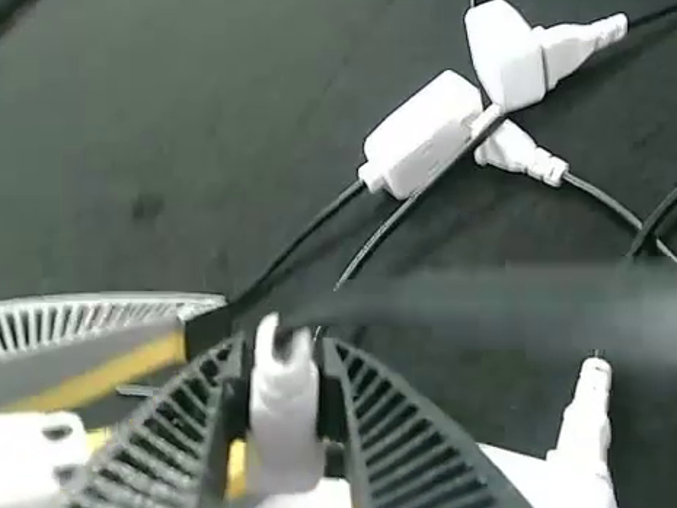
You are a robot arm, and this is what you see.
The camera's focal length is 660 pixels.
I need to know which is nearer the camera, the spot at column 9, row 76 or the white plug seen at column 284, row 403.
a: the white plug seen at column 284, row 403
b: the spot at column 9, row 76
Answer: a
From the white plug seen at column 284, row 403, how far is the spot at column 32, row 245?
a: 29.9 centimetres
b: 14.1 centimetres
c: 6.6 centimetres
d: 3.1 centimetres
Answer: a
Between the spot at column 32, row 245 and the spot at column 41, row 155, how much farther out is the latter?
a: 8.5 centimetres
b: 6.0 centimetres
Answer: b
Could you estimate how far the spot at column 204, row 274 is from the camera?
a: 21.0 centimetres
b: 29.7 centimetres
Answer: b
Which is the far one, the spot at column 40, row 79 or the spot at column 622, row 377?
a: the spot at column 40, row 79
b: the spot at column 622, row 377
Answer: a
